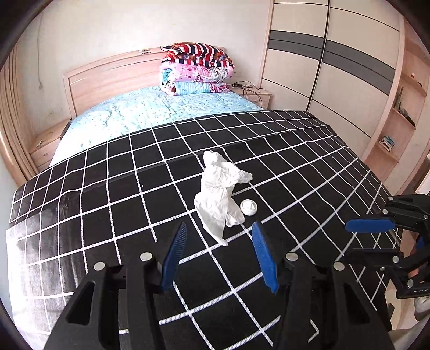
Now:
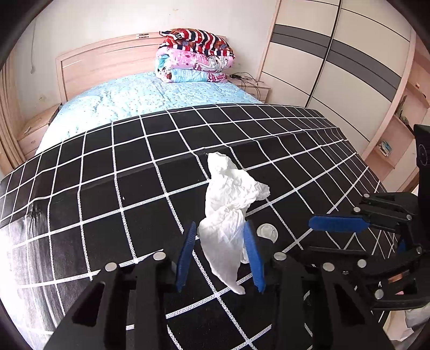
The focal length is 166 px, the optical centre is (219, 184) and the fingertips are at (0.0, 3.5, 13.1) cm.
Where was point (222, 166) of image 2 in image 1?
[214, 159]
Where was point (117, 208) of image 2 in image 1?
[138, 192]
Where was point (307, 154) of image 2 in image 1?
[292, 150]
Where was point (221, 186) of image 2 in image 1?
[212, 172]
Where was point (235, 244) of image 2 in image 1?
[221, 209]
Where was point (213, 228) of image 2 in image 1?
[205, 198]
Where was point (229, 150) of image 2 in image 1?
[221, 150]
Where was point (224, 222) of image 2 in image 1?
[212, 194]
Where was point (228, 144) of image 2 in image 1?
[221, 146]
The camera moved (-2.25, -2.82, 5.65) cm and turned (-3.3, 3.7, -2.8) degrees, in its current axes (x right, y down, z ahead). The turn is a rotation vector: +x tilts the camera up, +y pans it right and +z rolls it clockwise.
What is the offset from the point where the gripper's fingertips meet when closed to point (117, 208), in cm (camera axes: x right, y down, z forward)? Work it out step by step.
In image 1: (138, 192)
Lens distortion: noticeable, but triangulation still works here
Corrected for the turn = (138, 192) rotated by (3.3, -3.7, 2.8) degrees = (124, 178)
Parallax in y = 178 − 208 = -30 px
Pixels from centre = 178 − 184 = -6 px
Depth = (focal length × move down − pixels from centre × move ahead) ÷ parallax = (166 × (-2.82) − (-6) × 5.65) ÷ (-30) = (-468.12 − (-33.9)) ÷ (-30) = -434.22 ÷ (-30) = 14.5 cm
Right of the camera ≈ -10.5 cm
Down from the camera ≈ 2.5 cm
From the fingertips = (right, down, depth) − fingertips = (-10.5, 2.5, 14.5) − (0.0, 3.5, 13.1) = (-10.5, -1.0, 1.4) cm
Between the fingers? no
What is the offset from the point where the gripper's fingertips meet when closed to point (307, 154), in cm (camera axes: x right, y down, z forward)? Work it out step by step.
In image 1: (292, 150)
Lens distortion: too large to triangulate
Depth by eye ≈ 25.4 cm
Right of the camera ≈ 15.3 cm
Down from the camera ≈ -5.1 cm
From the fingertips = (right, down, depth) − fingertips = (15.3, -5.1, 25.4) − (0.0, 3.5, 13.1) = (15.3, -8.6, 12.3) cm
Between the fingers? no
